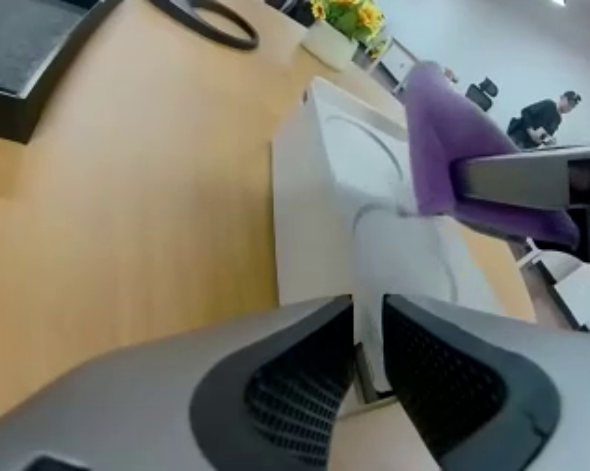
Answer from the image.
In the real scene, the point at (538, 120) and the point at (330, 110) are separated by 10.4ft, point to point.
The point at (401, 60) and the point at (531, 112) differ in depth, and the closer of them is the point at (531, 112).
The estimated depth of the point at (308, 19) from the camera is 7.7ft.
